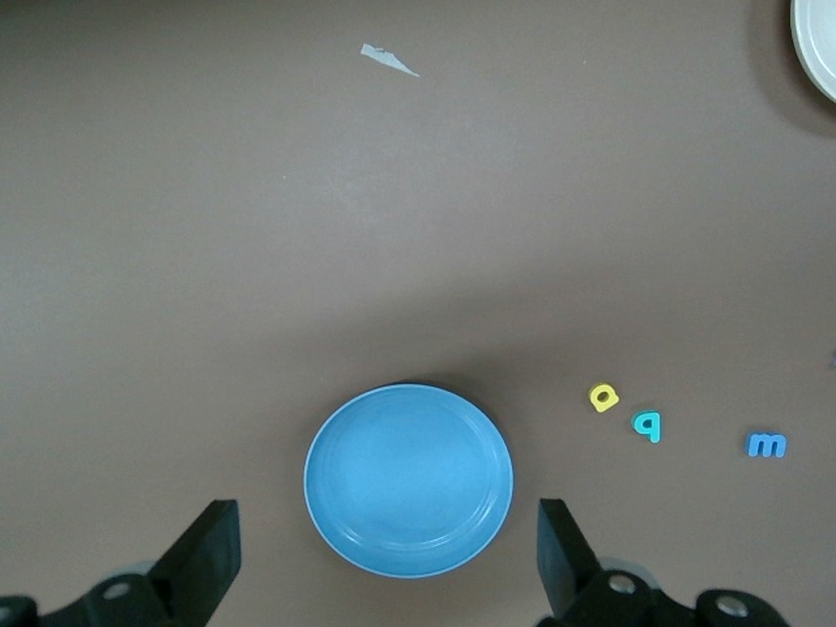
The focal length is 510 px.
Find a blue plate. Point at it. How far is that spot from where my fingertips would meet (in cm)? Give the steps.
Where the fingertips would meet: pixel (390, 510), depth ≈ 16.4 cm
Blue plate: pixel (410, 476), depth ≈ 49.5 cm
Ahead = object depth − fingertip depth = 49.5 − 16.4 = 33.1 cm
Right of the fingertips ≈ -0.1 cm
Down from the fingertips ≈ 9.1 cm
Distance = √(ahead² + right² + down²) = √(33.1² + (-0.1)² + 9.1²) = 34.3 cm
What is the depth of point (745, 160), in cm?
45.5
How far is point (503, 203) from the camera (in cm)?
45.9
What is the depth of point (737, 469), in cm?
50.5
